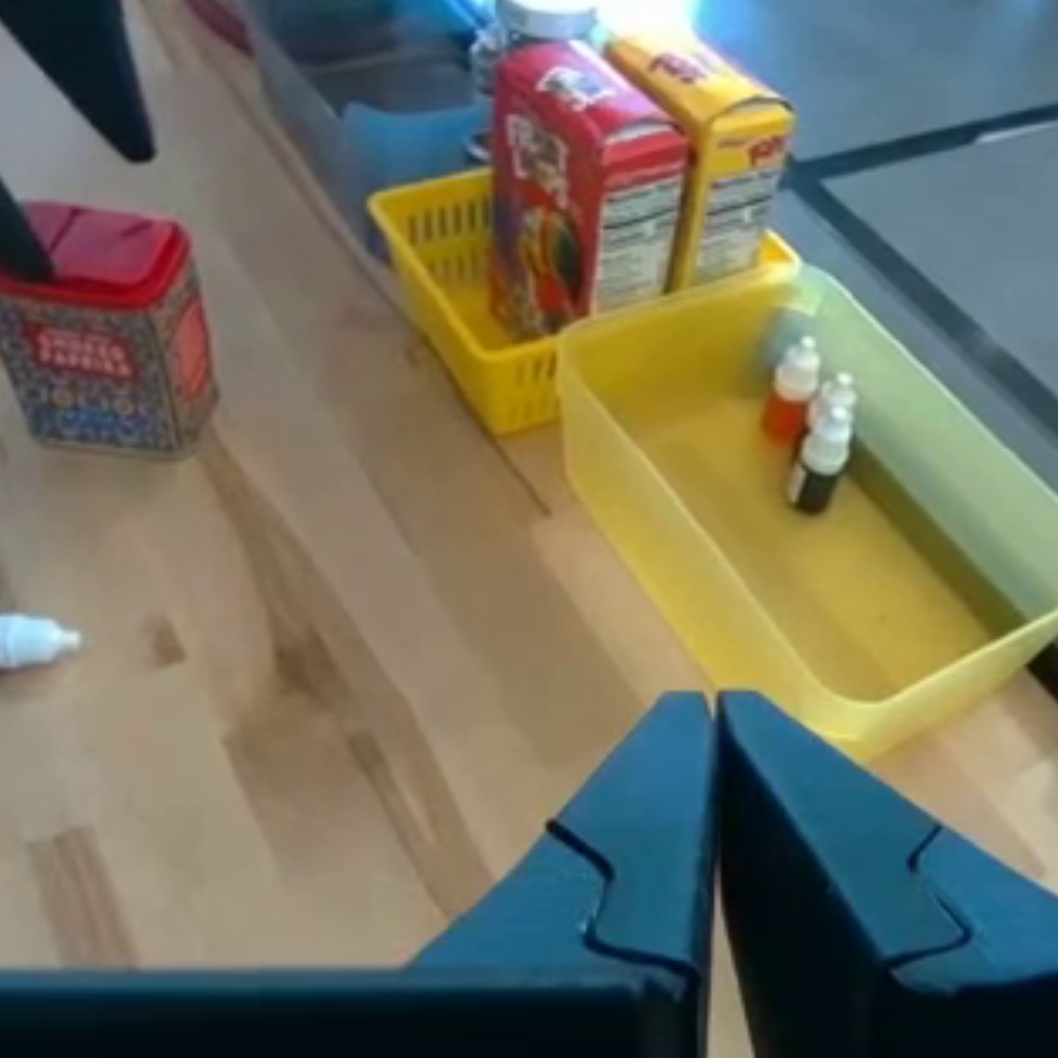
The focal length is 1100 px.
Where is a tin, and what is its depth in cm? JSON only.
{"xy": [96, 335], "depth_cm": 37.7}
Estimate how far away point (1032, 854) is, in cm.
36.6
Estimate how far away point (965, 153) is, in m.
2.276
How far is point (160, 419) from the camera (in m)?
0.408
